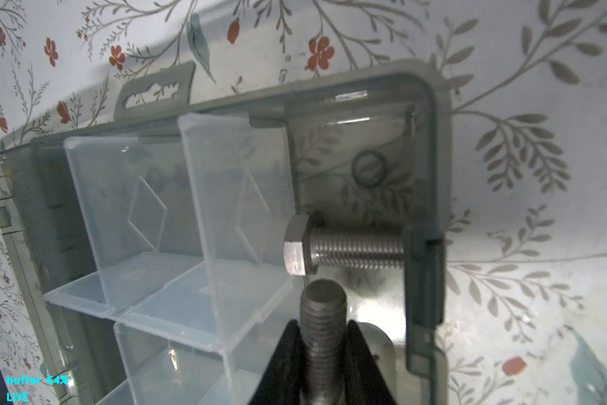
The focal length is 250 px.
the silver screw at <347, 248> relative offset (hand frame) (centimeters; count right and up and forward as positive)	(1.1, 2.1, 2.1)
